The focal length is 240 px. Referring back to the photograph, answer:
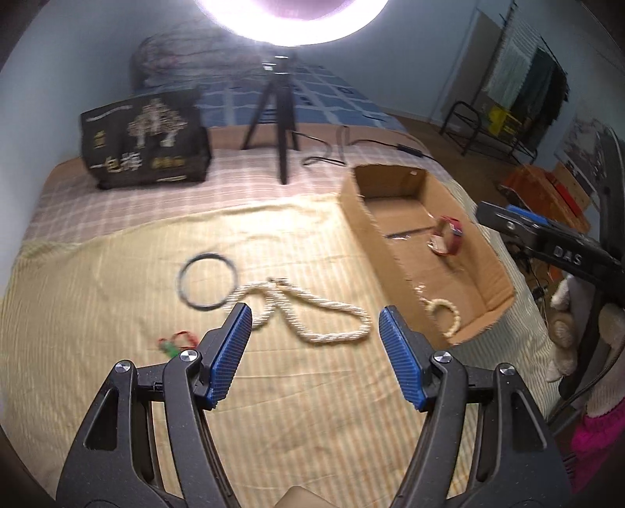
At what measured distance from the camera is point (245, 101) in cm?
62.0

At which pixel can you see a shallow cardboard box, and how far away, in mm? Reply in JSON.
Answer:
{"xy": [355, 203], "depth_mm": 288}

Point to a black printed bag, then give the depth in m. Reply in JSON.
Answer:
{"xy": [144, 144], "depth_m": 0.271}

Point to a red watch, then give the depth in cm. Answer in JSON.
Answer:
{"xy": [449, 234], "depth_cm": 30.5}

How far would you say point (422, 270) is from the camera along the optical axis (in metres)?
0.304

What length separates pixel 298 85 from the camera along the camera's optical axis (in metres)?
0.798

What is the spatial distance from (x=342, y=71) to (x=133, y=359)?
1830 millimetres

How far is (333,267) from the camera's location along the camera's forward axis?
0.943 ft

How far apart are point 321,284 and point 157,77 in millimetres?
1069

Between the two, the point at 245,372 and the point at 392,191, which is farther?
the point at 392,191

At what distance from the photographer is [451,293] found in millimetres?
287

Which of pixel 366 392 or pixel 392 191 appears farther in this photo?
pixel 392 191

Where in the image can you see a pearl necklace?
(332, 317)

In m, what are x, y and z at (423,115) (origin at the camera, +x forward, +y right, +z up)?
(1.766, 0.984, 1.173)

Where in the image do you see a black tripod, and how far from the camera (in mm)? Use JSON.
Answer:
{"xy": [279, 129], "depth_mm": 337}

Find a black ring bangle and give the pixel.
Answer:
(206, 281)

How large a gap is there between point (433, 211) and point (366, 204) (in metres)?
0.122

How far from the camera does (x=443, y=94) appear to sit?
1585 millimetres

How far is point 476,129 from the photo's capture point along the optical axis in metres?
1.318

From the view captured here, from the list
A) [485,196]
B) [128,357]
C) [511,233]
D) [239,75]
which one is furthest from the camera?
[485,196]

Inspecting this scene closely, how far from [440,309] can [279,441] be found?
0.780 feet

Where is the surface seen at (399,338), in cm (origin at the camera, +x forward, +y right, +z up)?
(8.5, 3.3, -3.6)

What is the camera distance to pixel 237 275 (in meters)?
0.259
